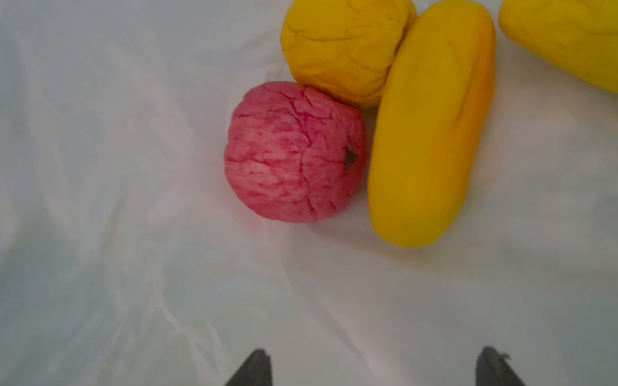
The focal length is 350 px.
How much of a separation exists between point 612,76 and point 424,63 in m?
0.080

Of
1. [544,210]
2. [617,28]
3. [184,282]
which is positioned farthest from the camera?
[184,282]

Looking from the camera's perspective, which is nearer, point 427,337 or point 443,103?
point 443,103

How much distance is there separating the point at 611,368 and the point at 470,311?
0.187 feet

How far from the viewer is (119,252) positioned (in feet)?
0.925

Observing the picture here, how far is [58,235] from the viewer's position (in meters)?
0.320

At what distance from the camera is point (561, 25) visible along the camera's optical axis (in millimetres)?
132

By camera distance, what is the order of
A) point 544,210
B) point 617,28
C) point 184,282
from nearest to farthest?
point 617,28 → point 544,210 → point 184,282

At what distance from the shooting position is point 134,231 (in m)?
0.281

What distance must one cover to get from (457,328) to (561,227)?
0.066 metres

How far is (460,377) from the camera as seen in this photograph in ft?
0.499

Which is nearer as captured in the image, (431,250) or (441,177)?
(441,177)

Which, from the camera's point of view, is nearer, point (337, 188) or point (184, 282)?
point (337, 188)

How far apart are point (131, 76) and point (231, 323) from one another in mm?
239

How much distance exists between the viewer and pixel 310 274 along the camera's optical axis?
7.98 inches

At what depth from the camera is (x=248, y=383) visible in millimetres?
87

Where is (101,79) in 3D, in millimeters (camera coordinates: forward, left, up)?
(362, 191, 102)

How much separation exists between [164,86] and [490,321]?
297 millimetres

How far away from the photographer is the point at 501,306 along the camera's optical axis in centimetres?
15.0

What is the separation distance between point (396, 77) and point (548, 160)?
0.279 feet

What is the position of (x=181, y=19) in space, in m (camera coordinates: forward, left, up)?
(0.332, 0.112, 0.150)

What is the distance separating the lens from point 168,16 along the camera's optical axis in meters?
0.342

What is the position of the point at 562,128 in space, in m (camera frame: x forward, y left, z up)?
(0.152, -0.128, 0.030)
